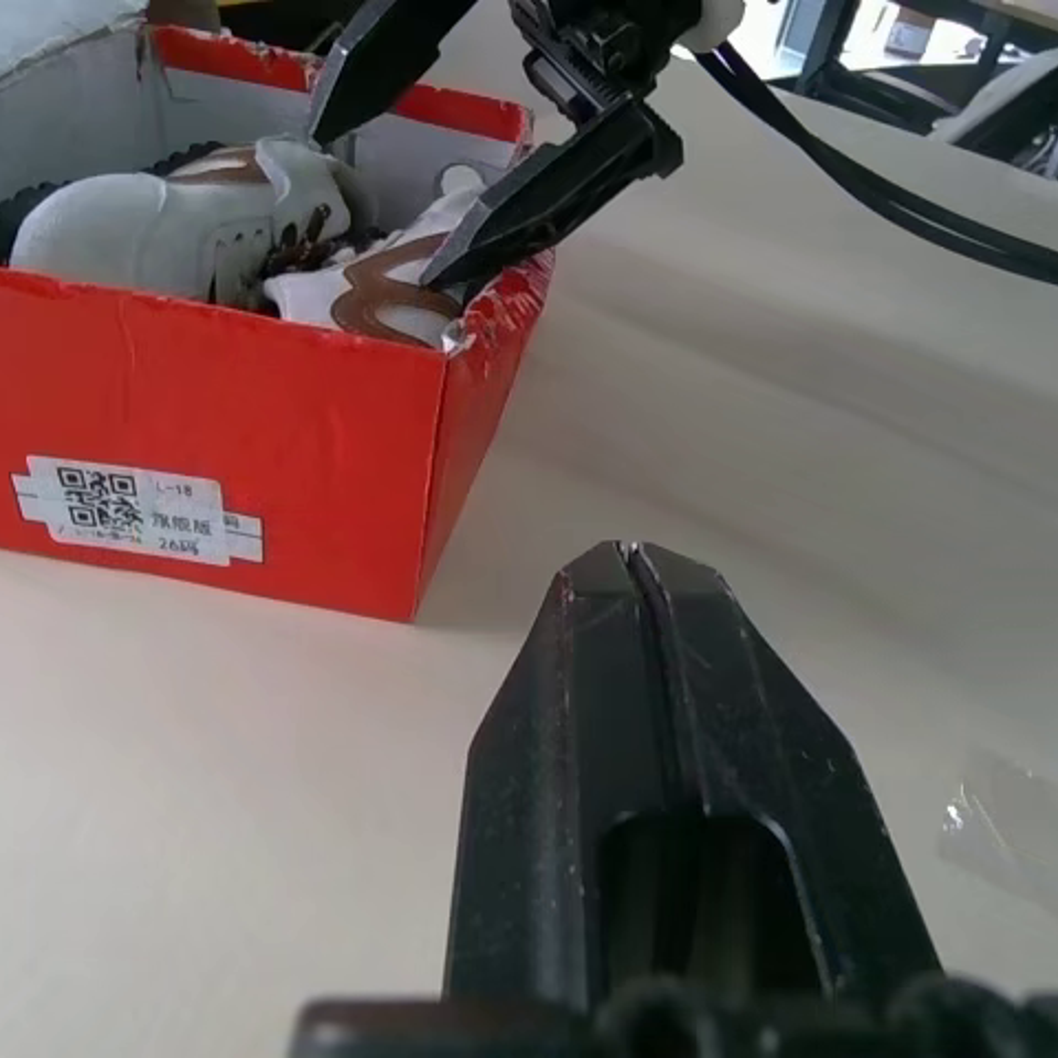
distance camera the white QR-code sticker
Give it in cm.

around 21.9 cm

If you measured the white QR-code sticker with a tape, what would you get along its longest side (cm)?

around 6.2 cm

Estimate how far from the lens the red shoebox is. Give it in cm.

around 20.0 cm

